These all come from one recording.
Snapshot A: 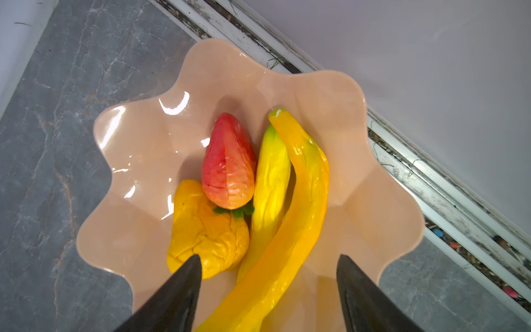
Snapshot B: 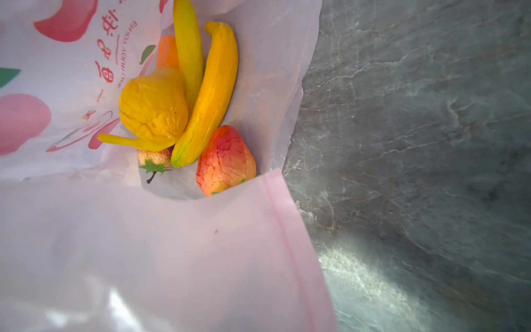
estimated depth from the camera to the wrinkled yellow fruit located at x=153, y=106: 6.9 inches
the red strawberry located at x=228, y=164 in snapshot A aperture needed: 1.7 inches
